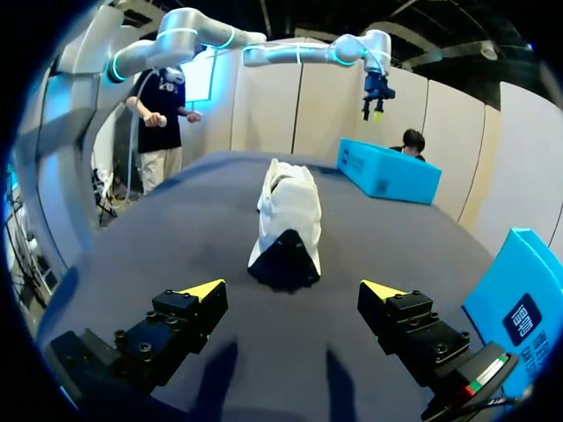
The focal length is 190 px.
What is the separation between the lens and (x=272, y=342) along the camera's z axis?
14.5 cm

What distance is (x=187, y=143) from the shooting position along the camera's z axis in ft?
5.594

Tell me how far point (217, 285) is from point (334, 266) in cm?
17.8

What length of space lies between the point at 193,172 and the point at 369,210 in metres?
0.570

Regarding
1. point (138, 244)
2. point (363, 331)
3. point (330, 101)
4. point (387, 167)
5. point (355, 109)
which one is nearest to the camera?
point (363, 331)

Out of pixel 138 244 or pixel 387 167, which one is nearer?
pixel 138 244

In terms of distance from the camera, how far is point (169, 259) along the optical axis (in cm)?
21.4

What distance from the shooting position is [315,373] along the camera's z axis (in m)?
0.119

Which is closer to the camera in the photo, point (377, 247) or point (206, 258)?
point (206, 258)

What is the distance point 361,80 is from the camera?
1553mm

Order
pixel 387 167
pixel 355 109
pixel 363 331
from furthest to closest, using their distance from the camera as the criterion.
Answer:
1. pixel 355 109
2. pixel 387 167
3. pixel 363 331

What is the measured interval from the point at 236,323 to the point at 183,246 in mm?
153

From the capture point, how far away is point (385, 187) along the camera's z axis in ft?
1.688

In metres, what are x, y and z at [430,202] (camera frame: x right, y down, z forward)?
(0.516, -0.052, 0.558)

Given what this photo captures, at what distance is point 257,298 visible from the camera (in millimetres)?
190

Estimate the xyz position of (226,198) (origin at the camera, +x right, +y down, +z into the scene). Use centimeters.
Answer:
(-15.5, -4.2, 41.1)

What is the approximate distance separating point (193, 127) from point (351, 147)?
1.803 m

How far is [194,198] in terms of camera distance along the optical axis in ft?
1.288

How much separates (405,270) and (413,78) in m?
2.294

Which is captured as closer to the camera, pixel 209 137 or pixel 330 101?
pixel 330 101

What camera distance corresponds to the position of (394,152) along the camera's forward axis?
0.788 metres

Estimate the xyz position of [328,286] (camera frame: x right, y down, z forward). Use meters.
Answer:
(0.044, 0.087, 0.217)

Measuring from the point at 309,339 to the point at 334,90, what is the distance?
200.0 cm
